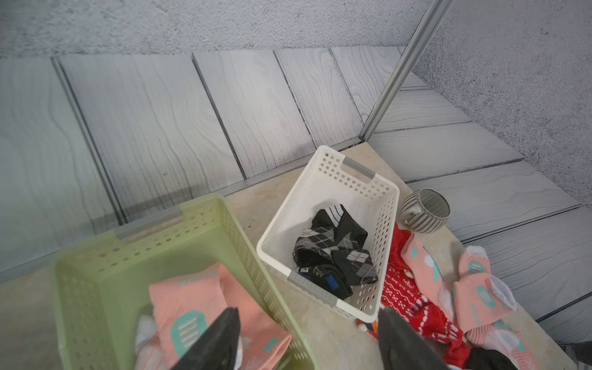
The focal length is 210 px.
Must the jaws be moved left so they line up with the white perforated plastic basket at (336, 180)? (Y/N)
=> N
Question for the scene: gripper goes 70 cm ahead in its facing direction — is the white perforated plastic basket still beyond it? (Y/N)
=> N
